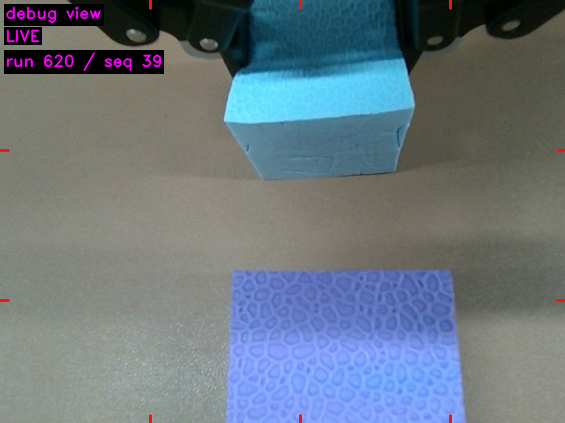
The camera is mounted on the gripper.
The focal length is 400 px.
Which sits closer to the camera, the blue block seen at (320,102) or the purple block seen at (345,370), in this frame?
the purple block
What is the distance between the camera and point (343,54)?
4.9 in
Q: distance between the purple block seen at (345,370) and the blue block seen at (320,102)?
3.0 in
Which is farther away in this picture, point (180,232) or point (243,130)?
point (180,232)
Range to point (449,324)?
3.9 in
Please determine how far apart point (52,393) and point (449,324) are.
6.3 in
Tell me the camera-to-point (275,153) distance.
5.8 in
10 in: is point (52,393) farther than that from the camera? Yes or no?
no
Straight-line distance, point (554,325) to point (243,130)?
5.4 in
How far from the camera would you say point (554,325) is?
5.8 in
